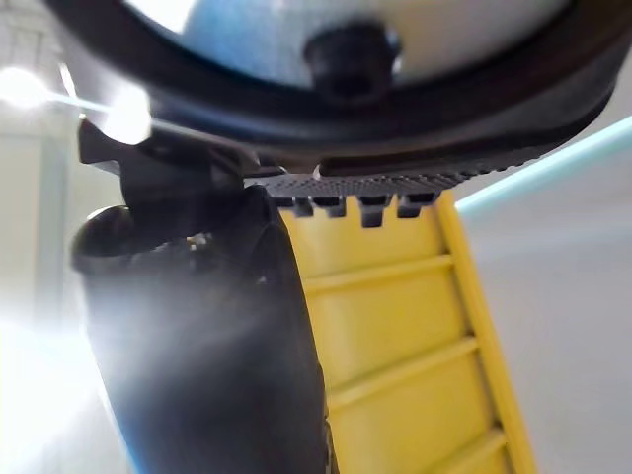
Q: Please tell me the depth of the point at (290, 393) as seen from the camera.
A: 0.062 metres
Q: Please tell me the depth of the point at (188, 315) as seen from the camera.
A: 0.054 metres
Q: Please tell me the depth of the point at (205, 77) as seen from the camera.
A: 0.049 metres
